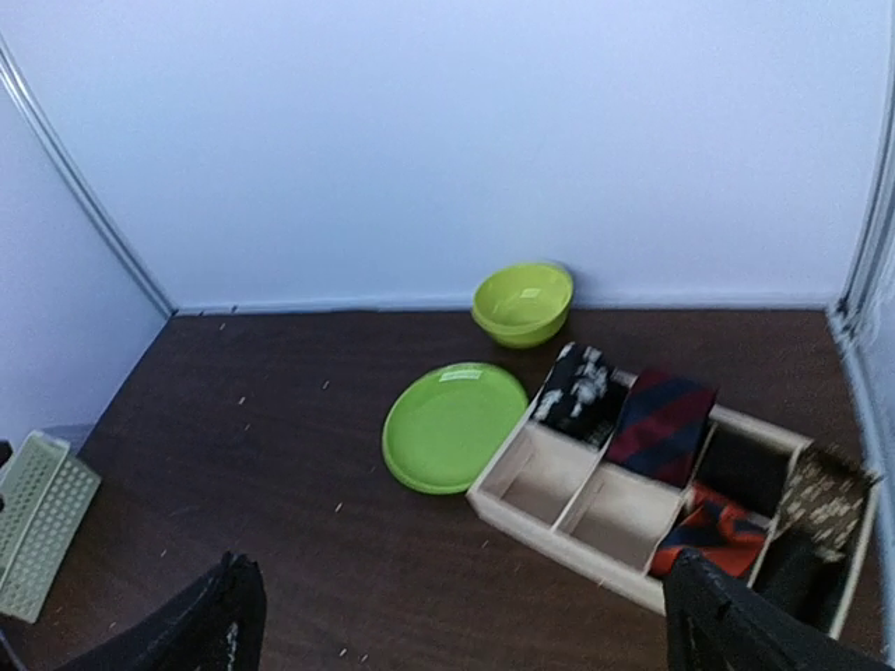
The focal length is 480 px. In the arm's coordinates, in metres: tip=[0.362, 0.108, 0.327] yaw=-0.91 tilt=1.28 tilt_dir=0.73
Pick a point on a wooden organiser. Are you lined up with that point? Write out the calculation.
Wooden organiser: at (589, 513)
Where the gripper would land if it went straight down: below the picture
Offset right in the picture ~ 0.052 m
Offset up in the picture ~ 0.156 m
Picture right, in the arm's axes = (cos(yaw), sin(yaw)) = (cos(-0.91), sin(-0.91)) = (0.614, -0.790)
Picture up, in the arm's axes = (-sin(yaw), cos(yaw)) = (0.790, 0.614)
Move = offset right * picture right + offset up * picture up = 0.052 * (0.614, -0.790) + 0.156 * (0.790, 0.614) = (0.155, 0.055) m
Target = tip + move = (0.362, 0.108) + (0.155, 0.055) = (0.517, 0.163) m
Length of the move = sqrt(0.155**2 + 0.055**2) = 0.164 m
Lined up (within 0.02 m)? 0.164 >= 0.02, so no
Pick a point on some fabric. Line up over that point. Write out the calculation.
Fabric: at (660, 429)
Where the gripper would land if it went straight down: below the picture
Offset right in the picture ~ 0.110 m
Offset up in the picture ~ 0.164 m
Picture right, in the arm's axes = (cos(yaw), sin(yaw)) = (cos(-0.91), sin(-0.91)) = (0.614, -0.790)
Picture up, in the arm's axes = (-sin(yaw), cos(yaw)) = (0.790, 0.614)
Move = offset right * picture right + offset up * picture up = 0.110 * (0.614, -0.790) + 0.164 * (0.790, 0.614) = (0.197, 0.014) m
Target = tip + move = (0.362, 0.108) + (0.197, 0.014) = (0.559, 0.122) m
Length of the move = sqrt(0.197**2 + 0.014**2) = 0.197 m
Already lined up (within 0.02 m)? 0.197 >= 0.02, so no
